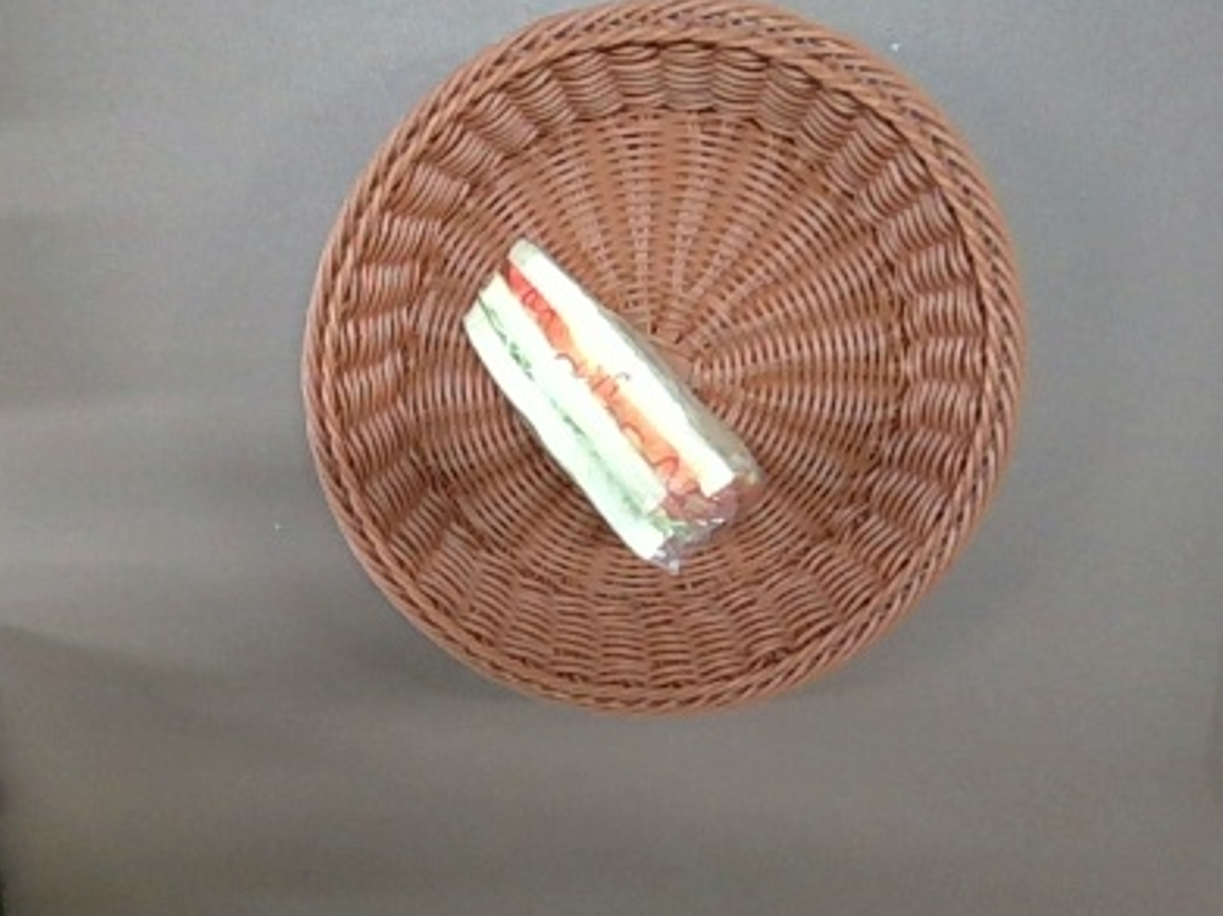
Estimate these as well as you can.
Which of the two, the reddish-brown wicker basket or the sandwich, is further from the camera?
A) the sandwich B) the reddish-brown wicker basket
B
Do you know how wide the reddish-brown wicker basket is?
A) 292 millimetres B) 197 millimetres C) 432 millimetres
A
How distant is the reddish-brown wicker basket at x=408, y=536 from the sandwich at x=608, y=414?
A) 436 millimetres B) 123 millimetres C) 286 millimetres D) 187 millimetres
B
